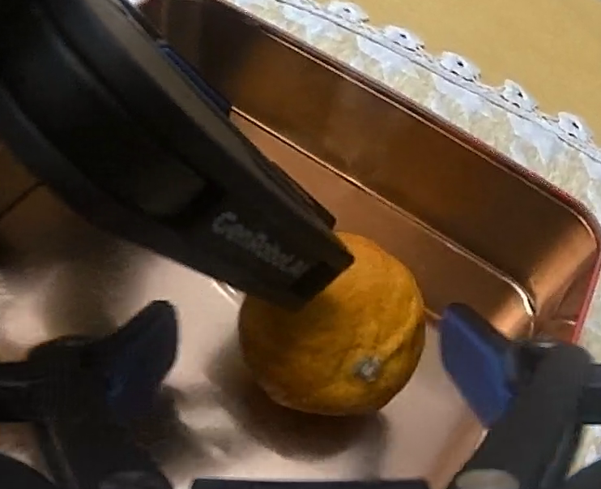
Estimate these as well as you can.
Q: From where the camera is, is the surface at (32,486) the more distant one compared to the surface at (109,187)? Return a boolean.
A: false
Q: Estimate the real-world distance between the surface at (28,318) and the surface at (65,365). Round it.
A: 12 centimeters
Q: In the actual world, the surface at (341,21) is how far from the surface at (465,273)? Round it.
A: 16 centimeters
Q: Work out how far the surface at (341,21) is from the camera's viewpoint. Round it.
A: 31 centimeters
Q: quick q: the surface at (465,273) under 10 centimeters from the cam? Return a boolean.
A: false
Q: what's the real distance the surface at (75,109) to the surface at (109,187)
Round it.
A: 1 centimeter
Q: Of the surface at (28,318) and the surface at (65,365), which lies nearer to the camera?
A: the surface at (65,365)
